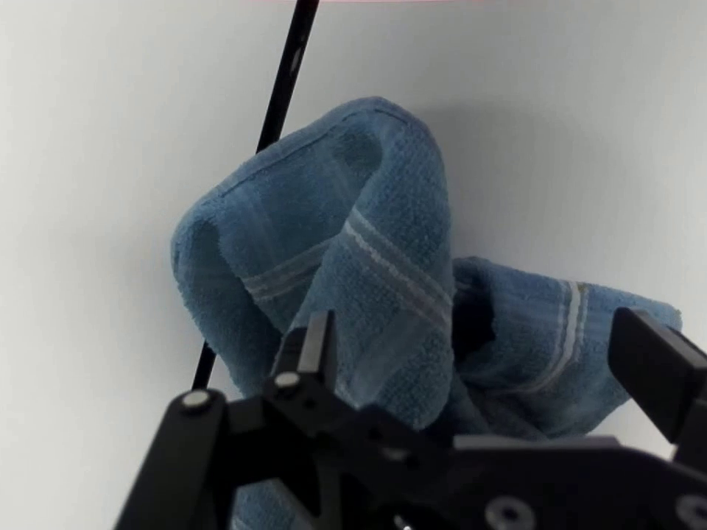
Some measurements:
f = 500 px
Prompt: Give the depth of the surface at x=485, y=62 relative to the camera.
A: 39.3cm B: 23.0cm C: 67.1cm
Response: B: 23.0cm

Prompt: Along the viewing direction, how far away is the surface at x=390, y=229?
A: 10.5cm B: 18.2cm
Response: B: 18.2cm

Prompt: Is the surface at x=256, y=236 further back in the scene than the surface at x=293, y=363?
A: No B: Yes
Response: B: Yes

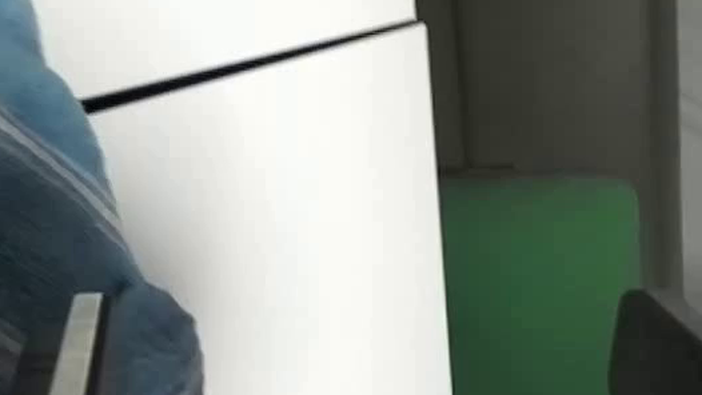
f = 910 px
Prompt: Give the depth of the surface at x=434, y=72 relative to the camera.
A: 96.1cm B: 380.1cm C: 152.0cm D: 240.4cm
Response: C: 152.0cm

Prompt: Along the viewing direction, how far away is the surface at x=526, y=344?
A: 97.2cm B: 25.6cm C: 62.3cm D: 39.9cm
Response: A: 97.2cm

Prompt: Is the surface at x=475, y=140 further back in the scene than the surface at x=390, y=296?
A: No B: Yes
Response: B: Yes

